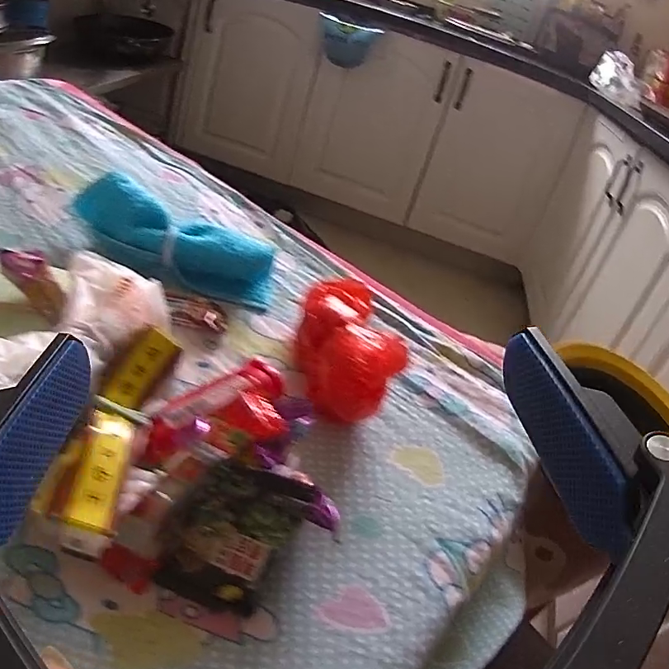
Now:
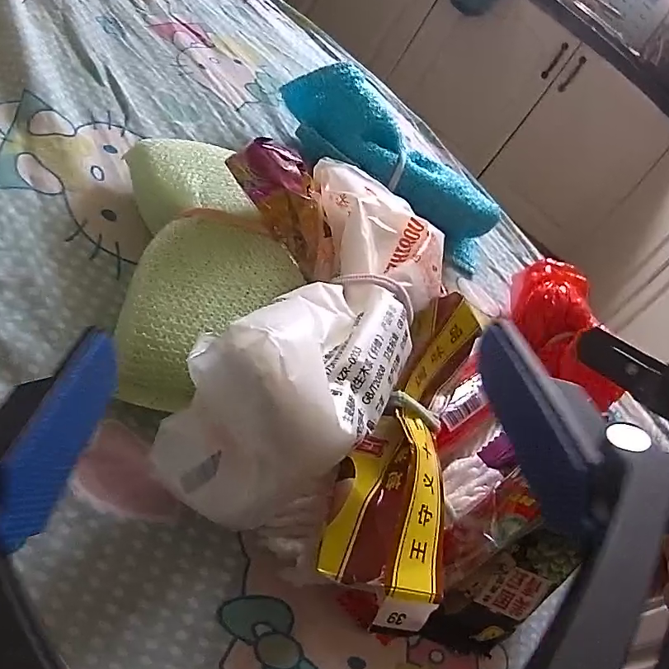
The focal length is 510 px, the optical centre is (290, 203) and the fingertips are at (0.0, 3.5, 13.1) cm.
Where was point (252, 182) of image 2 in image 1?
[15, 279]
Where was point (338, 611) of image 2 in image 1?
[96, 565]
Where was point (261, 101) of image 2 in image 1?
[75, 217]
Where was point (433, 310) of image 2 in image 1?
[131, 339]
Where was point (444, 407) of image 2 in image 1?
[164, 410]
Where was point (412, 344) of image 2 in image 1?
[107, 364]
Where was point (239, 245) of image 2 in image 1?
[7, 321]
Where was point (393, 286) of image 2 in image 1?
[83, 326]
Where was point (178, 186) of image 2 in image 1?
out of view
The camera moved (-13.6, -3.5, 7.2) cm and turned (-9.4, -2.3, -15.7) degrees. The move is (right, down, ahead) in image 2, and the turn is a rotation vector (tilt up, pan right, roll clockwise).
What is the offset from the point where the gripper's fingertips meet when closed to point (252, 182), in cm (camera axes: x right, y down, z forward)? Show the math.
Match in image 1: (15, 279)
Lens distortion: too large to triangulate
Estimated depth ~ 19.8 cm
Right of the camera = (x - centre x) * depth / focal length = (252 - 290) * 19.8 / 510 = -1.5 cm
Down from the camera = (y - centre y) * depth / focal length = (182 - 203) * 19.8 / 510 = -0.8 cm
Offset = (right, down, depth) - fingertips = (-1.5, -0.8, 19.8) - (0.0, 3.5, 13.1) = (-1.5, -4.3, 6.7) cm
Would the fingertips close on that exact spot? no
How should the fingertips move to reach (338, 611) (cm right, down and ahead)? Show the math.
Match in image 1: (96, 565)
Lens distortion: too large to triangulate
Estimated depth ~ 13.2 cm
Right of the camera ~ 1.7 cm
Down from the camera ~ 13.9 cm
Offset = (right, down, depth) - fingertips = (1.7, 13.9, 13.2) - (0.0, 3.5, 13.1) = (1.7, 10.4, 0.1) cm
Would the fingertips close on that exact spot? no
